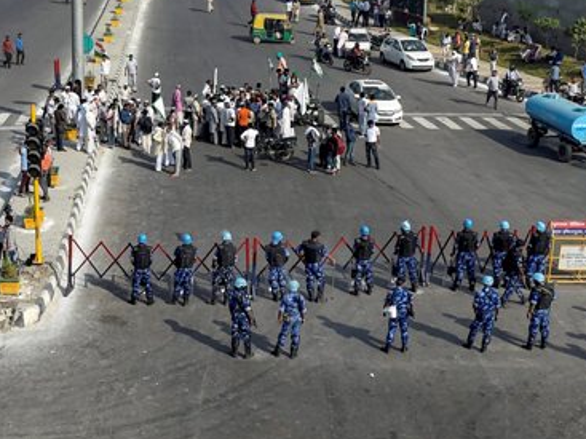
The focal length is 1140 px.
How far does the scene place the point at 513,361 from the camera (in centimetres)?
1895

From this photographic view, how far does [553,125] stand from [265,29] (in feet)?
76.5

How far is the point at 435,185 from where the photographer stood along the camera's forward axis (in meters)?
29.6

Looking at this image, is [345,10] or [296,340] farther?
[345,10]

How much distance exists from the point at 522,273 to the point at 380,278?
8.60 ft

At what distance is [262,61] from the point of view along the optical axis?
1913 inches

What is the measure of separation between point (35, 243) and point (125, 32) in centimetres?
3679

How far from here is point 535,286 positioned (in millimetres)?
19045

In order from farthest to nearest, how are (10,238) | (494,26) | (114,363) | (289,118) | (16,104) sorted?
1. (494,26)
2. (16,104)
3. (289,118)
4. (10,238)
5. (114,363)

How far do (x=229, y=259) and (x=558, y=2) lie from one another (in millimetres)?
38351

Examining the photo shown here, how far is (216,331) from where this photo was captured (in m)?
19.5

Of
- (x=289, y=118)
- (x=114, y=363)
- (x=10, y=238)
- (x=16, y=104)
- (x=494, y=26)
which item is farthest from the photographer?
(x=494, y=26)

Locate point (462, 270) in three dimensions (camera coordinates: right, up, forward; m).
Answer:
(3.18, -0.97, 22.52)

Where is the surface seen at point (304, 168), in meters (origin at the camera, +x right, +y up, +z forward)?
(0.26, 1.37, 30.98)

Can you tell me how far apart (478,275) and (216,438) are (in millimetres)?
8854

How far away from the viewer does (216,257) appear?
2040 centimetres

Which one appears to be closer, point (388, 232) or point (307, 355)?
point (307, 355)

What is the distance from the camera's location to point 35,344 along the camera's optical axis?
731 inches

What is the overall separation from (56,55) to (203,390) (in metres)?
35.2

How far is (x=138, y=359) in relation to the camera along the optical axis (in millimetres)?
18084

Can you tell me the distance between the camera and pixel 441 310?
2121 centimetres

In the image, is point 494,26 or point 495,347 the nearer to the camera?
point 495,347

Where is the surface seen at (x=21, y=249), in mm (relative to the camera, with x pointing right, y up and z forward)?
(-5414, -610, 22326)
